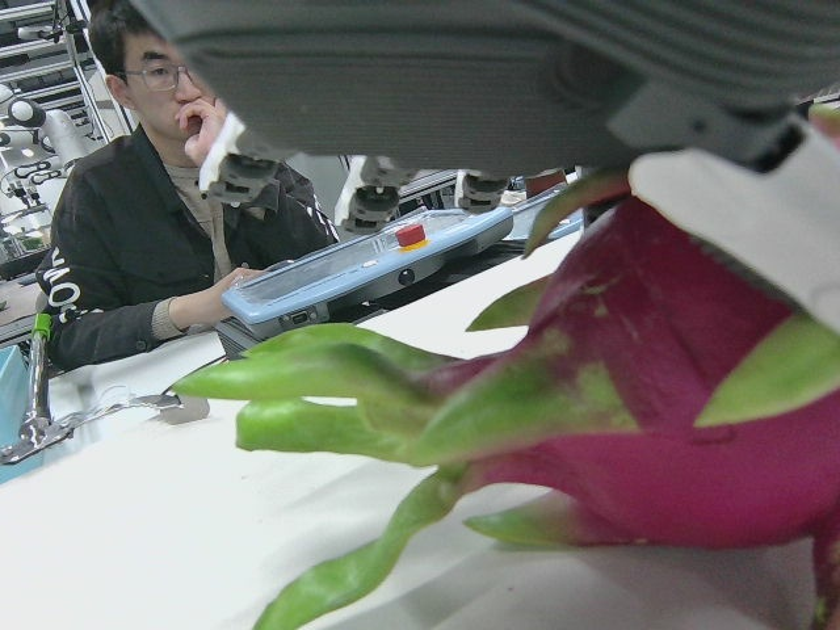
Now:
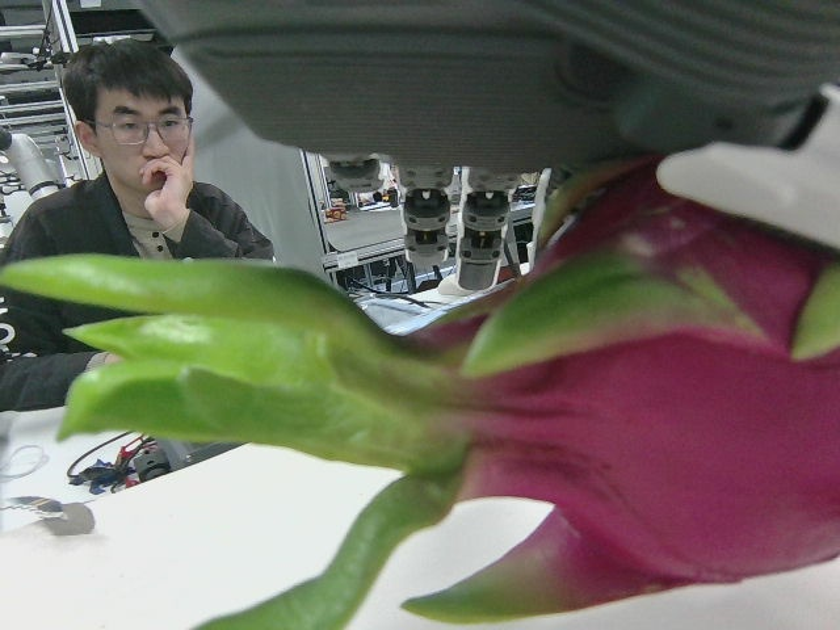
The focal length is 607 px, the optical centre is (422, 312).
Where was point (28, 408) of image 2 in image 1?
[103, 360]
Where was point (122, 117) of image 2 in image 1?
[151, 63]
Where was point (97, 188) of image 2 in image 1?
[136, 142]
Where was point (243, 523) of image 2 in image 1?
hidden
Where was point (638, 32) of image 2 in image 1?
on the gripper
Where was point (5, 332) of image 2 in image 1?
[71, 291]
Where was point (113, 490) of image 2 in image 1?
hidden
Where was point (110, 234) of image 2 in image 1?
[154, 185]
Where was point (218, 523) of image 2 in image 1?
hidden
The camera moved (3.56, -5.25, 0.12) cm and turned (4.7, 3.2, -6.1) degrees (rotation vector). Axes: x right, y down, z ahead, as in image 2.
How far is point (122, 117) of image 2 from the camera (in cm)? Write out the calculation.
Match in image 1: (151, 63)
Lens distortion: small
Without the rotation = (151, 63) rotated by (-4.7, -3.2, 6.1) degrees = (144, 85)
Shift in y = 85 - 117 = -32 px
Pixels from centre = 85 - 312 = -227 px
Depth = (focal length * move down - pixels from centre * move ahead) / shift = (607 * (-5.25) - (-227) * 0.12) / (-32) = (-3186.75 - (-27.24)) / (-32) = -3159.51 / (-32) = 98.7 cm
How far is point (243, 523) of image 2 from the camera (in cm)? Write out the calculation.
Match in image 1: hidden, so can't triangulate
Depth ~ 34.8 cm
